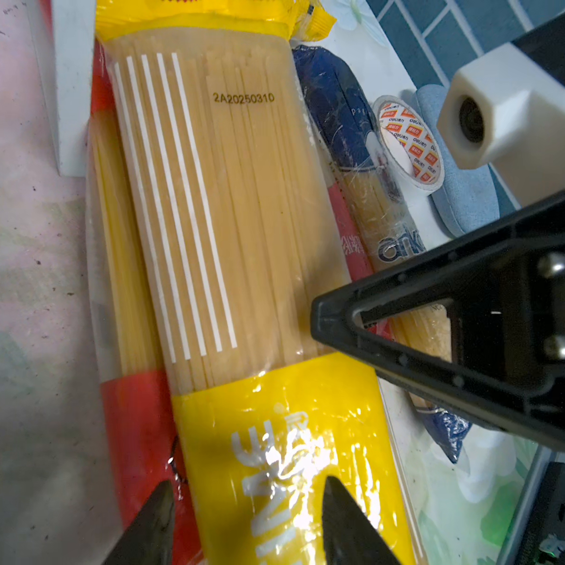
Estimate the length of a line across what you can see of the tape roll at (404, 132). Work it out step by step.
Real size ≈ 9.0 cm
Opposite edges: (393, 96), (425, 191)
Size in pixels = sqrt((425 - 393)^2 + (191 - 96)^2) = 100 px
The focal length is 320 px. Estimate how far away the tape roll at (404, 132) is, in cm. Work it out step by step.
Distance = focal length * real size / size in pixels = 320 * 9.0 / 100 = 28.8 cm
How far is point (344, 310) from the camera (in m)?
0.111
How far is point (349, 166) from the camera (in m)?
0.220
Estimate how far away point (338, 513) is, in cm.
7.7
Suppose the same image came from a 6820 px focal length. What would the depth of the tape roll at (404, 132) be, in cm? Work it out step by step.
Distance = focal length * real size / size in pixels = 6820 * 9.0 / 100 = 613.8 cm
